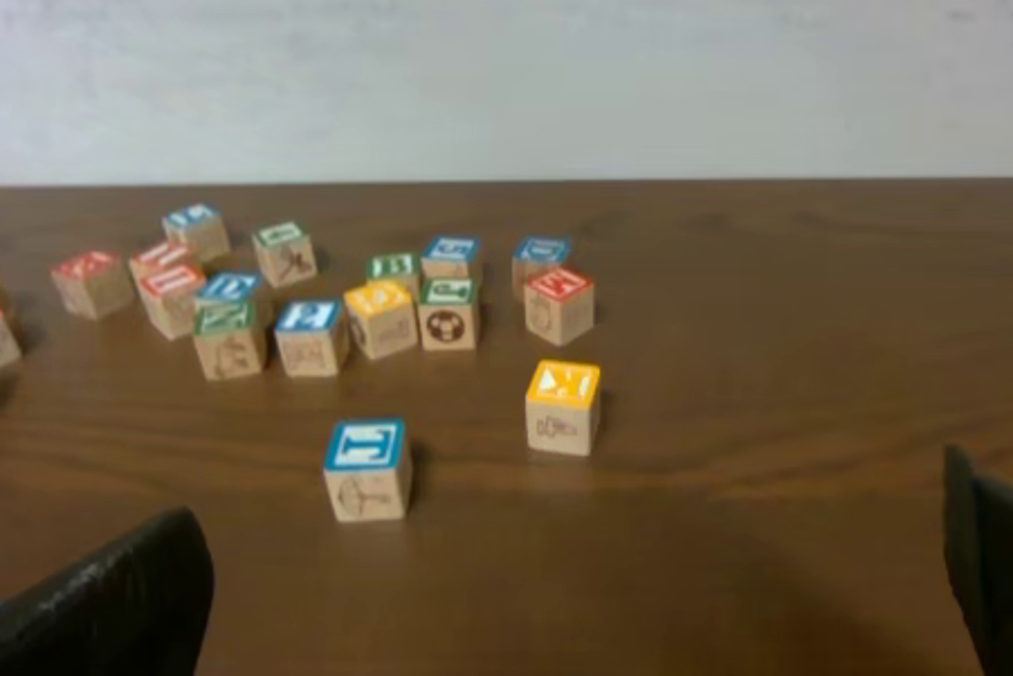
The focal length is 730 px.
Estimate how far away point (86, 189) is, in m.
0.62
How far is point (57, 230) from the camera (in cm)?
55.7
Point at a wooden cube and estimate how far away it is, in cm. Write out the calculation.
Pixel: (560, 400)
Endpoints: (557, 453), (568, 361)
Size in the image = sqrt((568 - 557)**2 + (453 - 361)**2) = 93 px
True size ~ 4.3 cm
Distance from the camera = focal length * true size / size in the image = 730 * 4.3 / 93 = 33.8 cm
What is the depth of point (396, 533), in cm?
30.4
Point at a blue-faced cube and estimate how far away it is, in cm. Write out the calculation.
Pixel: (311, 331)
Endpoints: (313, 302), (313, 376)
Size in the image = 376 - 302 = 74 px
True size ~ 4.0 cm
Distance from the camera = focal length * true size / size in the image = 730 * 4.0 / 74 = 39.5 cm
